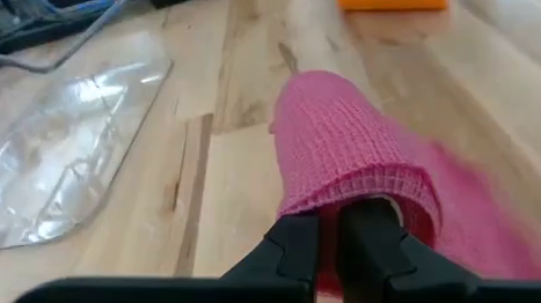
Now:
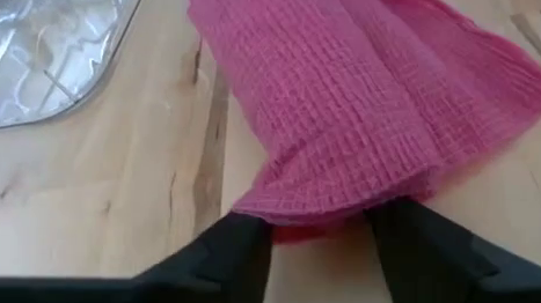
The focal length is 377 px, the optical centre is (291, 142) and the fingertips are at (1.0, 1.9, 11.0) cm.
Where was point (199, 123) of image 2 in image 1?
[175, 244]
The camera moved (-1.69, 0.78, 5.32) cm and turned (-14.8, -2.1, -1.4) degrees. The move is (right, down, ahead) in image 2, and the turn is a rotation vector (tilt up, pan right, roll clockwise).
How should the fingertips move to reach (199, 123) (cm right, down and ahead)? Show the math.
Same point in image 1: (175, 244)
Lens distortion: small, but the shift is too small to rely on once the turn is undone
Depth: about 15.8 cm
Right of the camera = (x - centre x) * depth / focal length = (199 - 291) * 15.8 / 377 = -3.9 cm
Down from the camera = (y - centre y) * depth / focal length = (123 - 142) * 15.8 / 377 = -0.8 cm
Offset = (right, down, depth) - fingertips = (-3.9, -0.8, 15.8) - (1.0, 1.9, 11.0) = (-4.9, -2.7, 4.8) cm
Between the fingers? no
